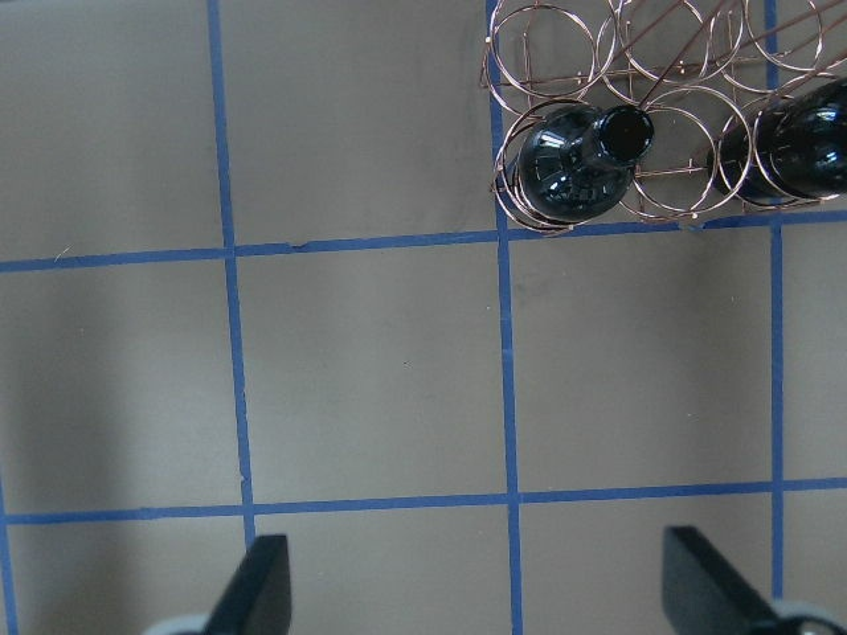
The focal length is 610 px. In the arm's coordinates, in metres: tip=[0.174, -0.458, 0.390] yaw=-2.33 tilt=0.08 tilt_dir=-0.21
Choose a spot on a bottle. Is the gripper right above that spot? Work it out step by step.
Bottle: pixel (575, 166)
Going straight down, the gripper lands at: (459, 370)
Error right in the image ≈ 0.066 m
Error up in the image ≈ 0.138 m
Image right, in the arm's axes = (cos(yaw), sin(yaw)) = (cos(-2.33), sin(-2.33)) = (-0.688, -0.725)
Image up, in the arm's axes = (-sin(yaw), cos(yaw)) = (0.725, -0.688)
Move = error right × image right + error up × image up = 0.066 × (-0.688, -0.725) + 0.138 × (0.725, -0.688) = (0.055, -0.143) m
Goal = tip + move = (0.174, -0.458) + (0.055, -0.143) = (0.229, -0.601) m
Length of the move = √(0.055² + (-0.143)²) = 0.153 m
Lined up (within 0.02 m)? 0.153 ≥ 0.02, so no
